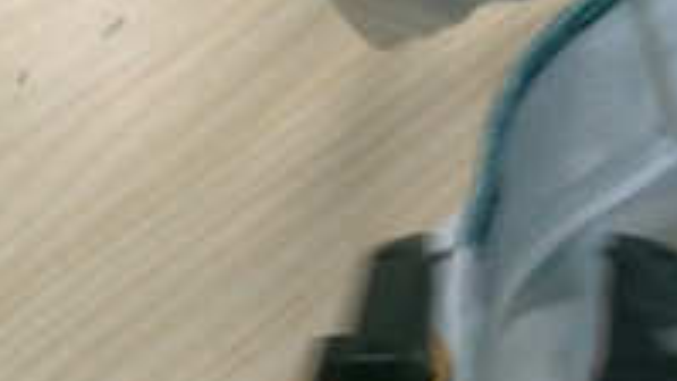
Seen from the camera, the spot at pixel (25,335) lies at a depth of 21.8 cm.
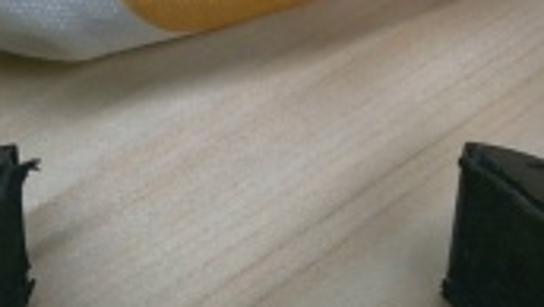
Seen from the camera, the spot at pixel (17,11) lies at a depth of 10.1 cm.
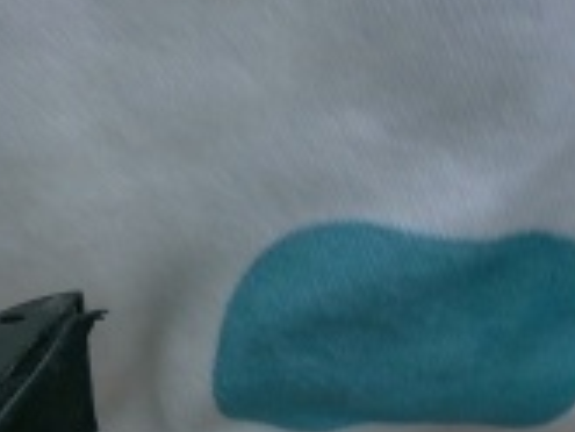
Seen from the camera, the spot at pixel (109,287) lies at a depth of 12.8 cm.
